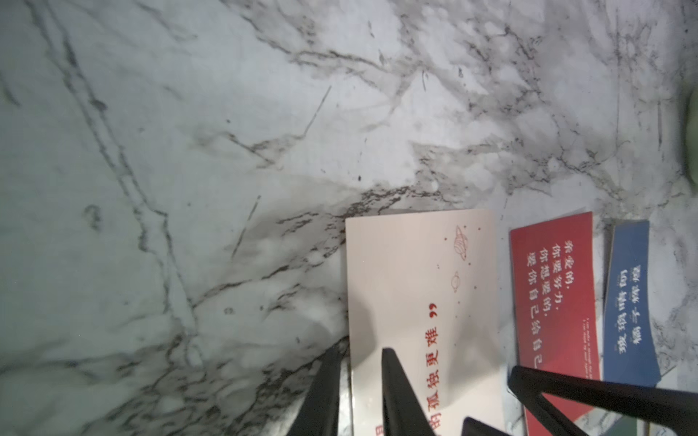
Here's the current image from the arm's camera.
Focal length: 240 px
If the image were rotated a full 360 degrees, which side would the blue card located at (631, 367) be on, right or left? -> right
If the robot kept only the right half of the image, would the blue card located at (631, 367) still be visible? -> yes
Sorting objects by depth in ascending order, with depth measured from the camera, which comes last, the cream card located at (420, 259) or the blue card located at (631, 367)? -> the blue card
Reading the picture upward from its lower edge, which comes last, the cream card located at (420, 259) or the blue card located at (631, 367)? -> the cream card
If the screen darkens row by row starting at the top, which of the cream card located at (420, 259) or the blue card located at (631, 367) goes dark first? -> the cream card
